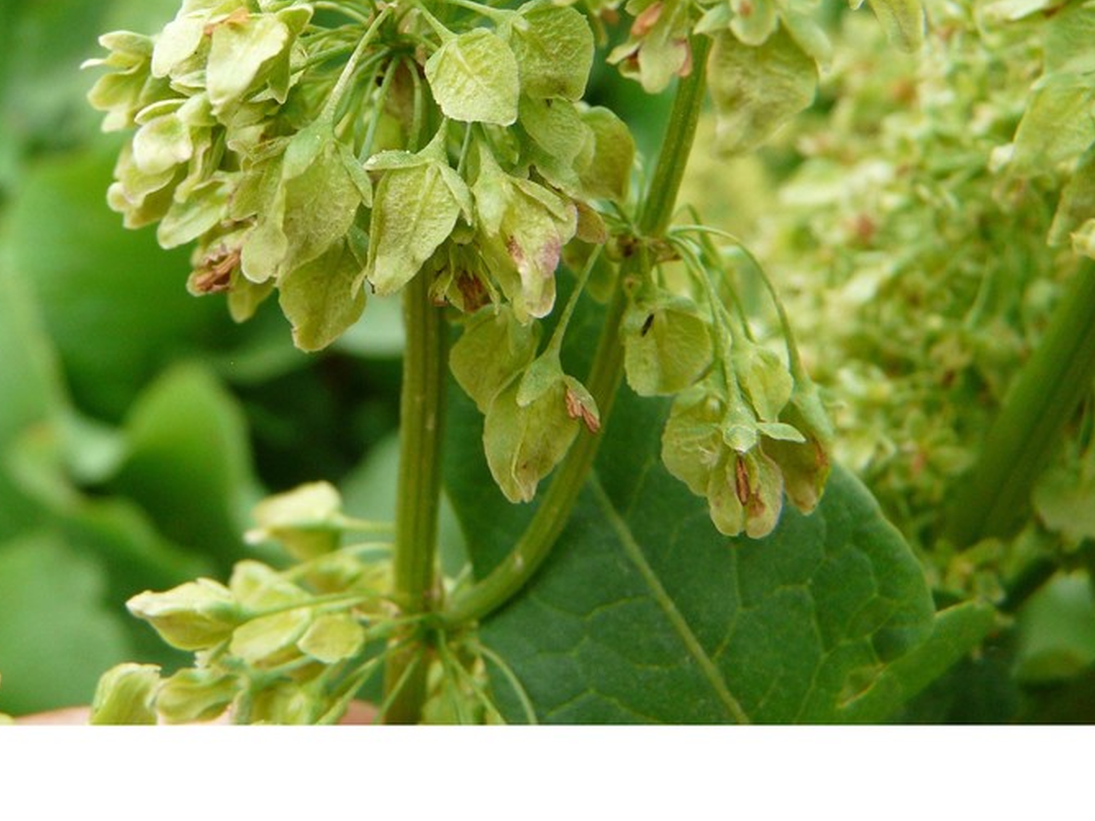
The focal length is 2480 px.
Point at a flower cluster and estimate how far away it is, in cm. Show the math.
Position in the image: (361, 141)
Edges: (90, 97), (627, 171)
Apparent size = √((627 - 90)² + (171 - 97)²) = 542 px
Actual size ≈ 3.3 cm
Depth = focal length · actual size / apparent size = 2480 · 3.3 / 542 = 15.1 cm
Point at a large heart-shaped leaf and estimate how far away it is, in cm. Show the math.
Position in the image: (700, 597)
Edges: (474, 557), (966, 646)
Apparent size = √((966 - 474)² + (646 - 557)²) = 500 px
Actual size ≈ 3.6 cm
Depth = focal length · actual size / apparent size = 2480 · 3.6 / 500 = 17.9 cm
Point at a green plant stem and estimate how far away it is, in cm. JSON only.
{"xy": [418, 307], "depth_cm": 16.6}
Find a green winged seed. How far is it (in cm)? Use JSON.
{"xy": [412, 218], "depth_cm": 14.7}
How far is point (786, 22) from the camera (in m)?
0.141
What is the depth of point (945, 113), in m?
0.209
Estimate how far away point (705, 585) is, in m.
0.179
